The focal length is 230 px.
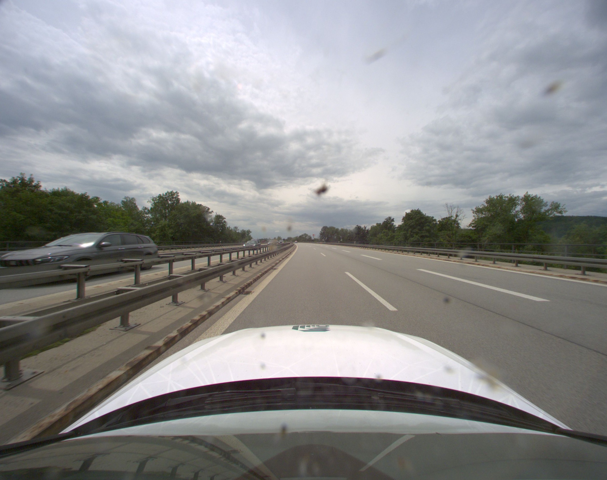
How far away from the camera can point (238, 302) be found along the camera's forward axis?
551 cm

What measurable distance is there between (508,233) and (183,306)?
8013 cm

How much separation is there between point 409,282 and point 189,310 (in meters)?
6.69

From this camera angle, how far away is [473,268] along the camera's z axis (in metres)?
11.0

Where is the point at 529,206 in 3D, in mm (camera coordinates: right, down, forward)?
(53384, -7664, 54699)

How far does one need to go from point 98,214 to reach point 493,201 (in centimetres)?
8154

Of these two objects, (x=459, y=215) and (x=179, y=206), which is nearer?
(x=459, y=215)

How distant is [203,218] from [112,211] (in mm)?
25321

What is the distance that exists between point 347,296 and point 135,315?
14.6ft

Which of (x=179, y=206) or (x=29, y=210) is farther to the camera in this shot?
(x=179, y=206)

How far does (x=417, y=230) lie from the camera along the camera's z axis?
4882 cm

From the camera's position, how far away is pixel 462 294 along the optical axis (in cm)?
590

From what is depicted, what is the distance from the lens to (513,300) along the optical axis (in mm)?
5295

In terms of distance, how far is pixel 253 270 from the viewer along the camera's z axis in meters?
10.3

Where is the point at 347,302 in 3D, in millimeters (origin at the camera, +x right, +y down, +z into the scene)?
(938, 1477, 5300)

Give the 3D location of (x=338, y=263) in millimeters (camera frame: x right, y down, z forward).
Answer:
(2011, 1566, 14746)

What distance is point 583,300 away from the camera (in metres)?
5.23

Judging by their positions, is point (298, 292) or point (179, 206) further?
point (179, 206)

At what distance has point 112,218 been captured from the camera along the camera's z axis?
35174 millimetres

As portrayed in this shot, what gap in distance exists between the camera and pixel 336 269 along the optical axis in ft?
38.0

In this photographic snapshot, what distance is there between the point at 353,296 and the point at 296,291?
5.60 ft

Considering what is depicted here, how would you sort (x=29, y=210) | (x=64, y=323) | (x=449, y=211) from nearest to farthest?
(x=64, y=323) → (x=29, y=210) → (x=449, y=211)

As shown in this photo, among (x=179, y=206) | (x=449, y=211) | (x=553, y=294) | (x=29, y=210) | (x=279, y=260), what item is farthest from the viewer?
(x=179, y=206)
